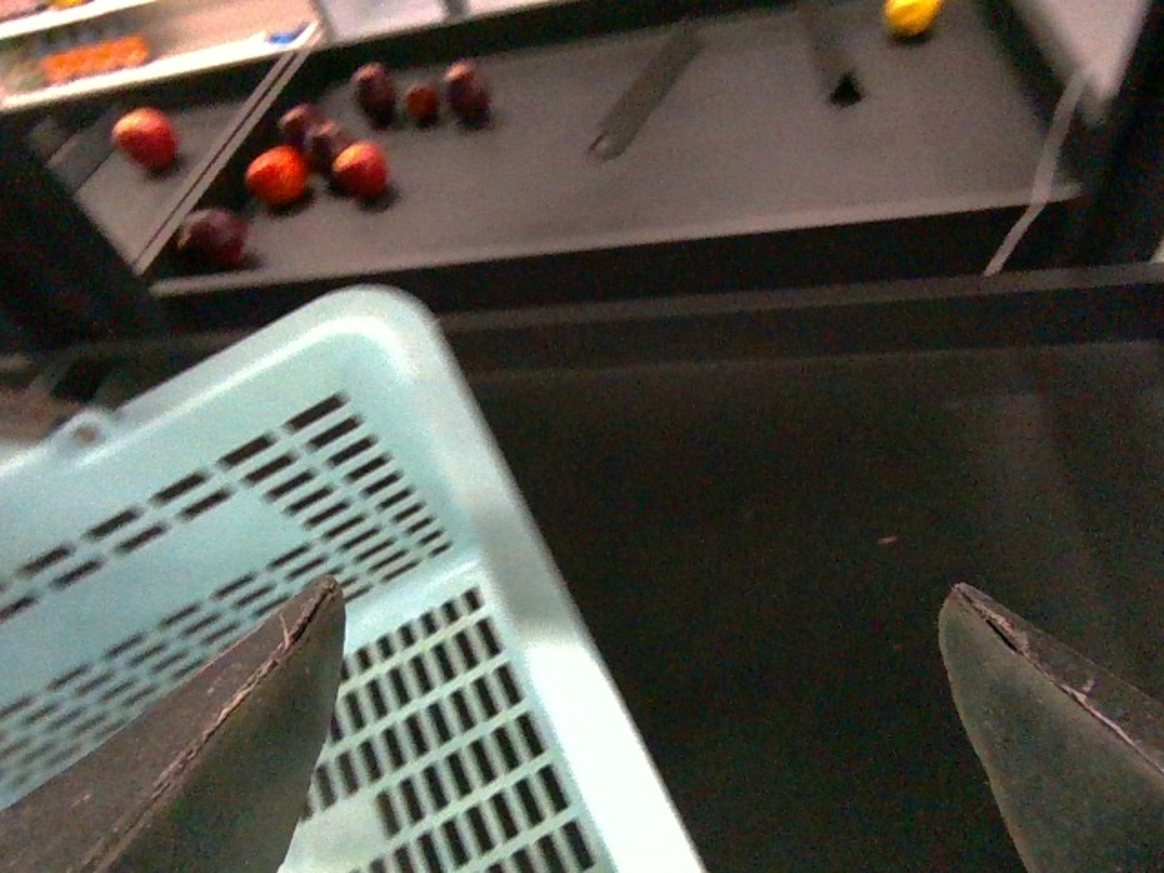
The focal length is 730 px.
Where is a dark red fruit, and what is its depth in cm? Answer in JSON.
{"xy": [211, 235], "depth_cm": 101.2}
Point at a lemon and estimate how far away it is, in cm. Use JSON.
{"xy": [903, 28], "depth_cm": 105.1}
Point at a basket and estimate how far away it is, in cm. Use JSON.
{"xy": [324, 446], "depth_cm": 29.4}
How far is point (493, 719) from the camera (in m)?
0.38
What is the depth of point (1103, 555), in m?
0.54
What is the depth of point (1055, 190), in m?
0.68
